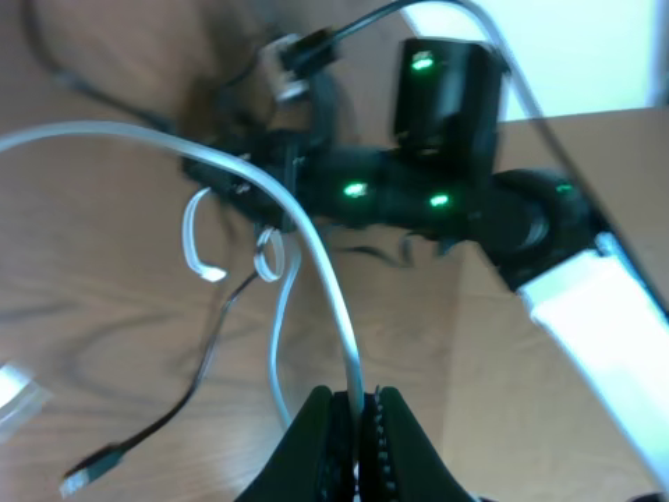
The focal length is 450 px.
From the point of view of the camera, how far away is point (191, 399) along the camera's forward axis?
42.7 cm

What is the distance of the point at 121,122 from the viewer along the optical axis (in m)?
0.360

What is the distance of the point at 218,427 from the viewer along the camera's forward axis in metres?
0.454

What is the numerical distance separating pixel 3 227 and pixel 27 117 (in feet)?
0.243

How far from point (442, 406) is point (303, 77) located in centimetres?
84.0

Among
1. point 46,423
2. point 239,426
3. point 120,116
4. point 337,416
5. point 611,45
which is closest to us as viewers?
point 337,416

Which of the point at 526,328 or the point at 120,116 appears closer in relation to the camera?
the point at 120,116

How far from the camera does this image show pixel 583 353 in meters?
0.253

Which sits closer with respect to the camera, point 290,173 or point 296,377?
point 290,173

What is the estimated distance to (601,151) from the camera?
0.915 m

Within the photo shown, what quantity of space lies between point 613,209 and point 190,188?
32.60 inches

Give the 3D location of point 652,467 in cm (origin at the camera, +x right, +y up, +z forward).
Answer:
(18.4, -12.5, 25.0)

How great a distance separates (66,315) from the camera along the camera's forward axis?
33.3 cm

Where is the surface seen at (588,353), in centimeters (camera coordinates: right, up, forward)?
(14.6, -5.9, 25.1)

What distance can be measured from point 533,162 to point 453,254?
0.275m

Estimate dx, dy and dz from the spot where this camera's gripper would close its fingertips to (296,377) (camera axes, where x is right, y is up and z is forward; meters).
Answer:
(-0.050, -0.119, 0.457)

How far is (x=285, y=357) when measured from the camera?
20.98 inches

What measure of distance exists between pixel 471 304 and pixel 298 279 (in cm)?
58.1

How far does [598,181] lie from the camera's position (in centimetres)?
90.1

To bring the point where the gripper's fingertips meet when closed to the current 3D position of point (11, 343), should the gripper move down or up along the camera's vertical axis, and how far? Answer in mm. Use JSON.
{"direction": "down", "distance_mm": 27}

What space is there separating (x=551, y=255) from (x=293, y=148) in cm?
17.3

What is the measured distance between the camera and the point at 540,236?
242 millimetres

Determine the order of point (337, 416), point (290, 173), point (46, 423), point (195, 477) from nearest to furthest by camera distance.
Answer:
point (337, 416) → point (290, 173) → point (46, 423) → point (195, 477)

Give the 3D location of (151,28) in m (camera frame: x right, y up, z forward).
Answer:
(-0.150, 0.182, 0.376)

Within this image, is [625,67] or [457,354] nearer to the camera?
[625,67]

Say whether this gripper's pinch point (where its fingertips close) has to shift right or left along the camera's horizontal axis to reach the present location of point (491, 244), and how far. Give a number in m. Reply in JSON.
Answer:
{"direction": "right", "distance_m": 0.084}

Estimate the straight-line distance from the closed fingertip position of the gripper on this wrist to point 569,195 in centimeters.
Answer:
19.8
